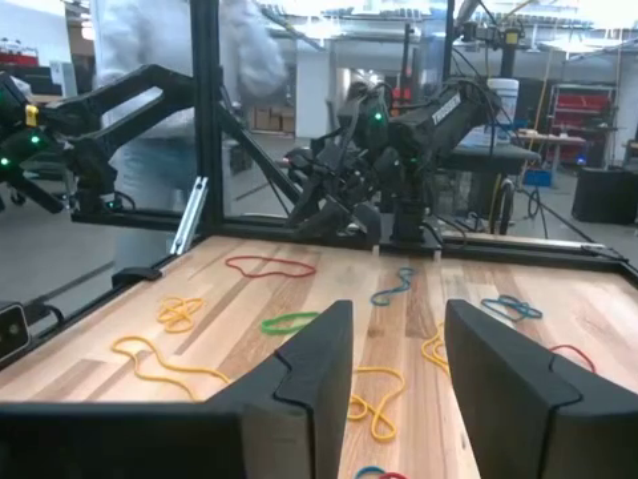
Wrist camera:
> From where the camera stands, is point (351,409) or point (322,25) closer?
Looks like point (351,409).
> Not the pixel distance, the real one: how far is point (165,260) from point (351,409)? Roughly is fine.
0.44 m
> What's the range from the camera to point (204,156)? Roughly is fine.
Depth: 0.78 m.
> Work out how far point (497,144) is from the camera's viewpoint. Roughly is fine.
Looks like 1.26 m.
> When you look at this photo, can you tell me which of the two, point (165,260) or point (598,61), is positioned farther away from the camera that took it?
Farther: point (598,61)
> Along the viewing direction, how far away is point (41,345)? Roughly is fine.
Close to 0.46 m.
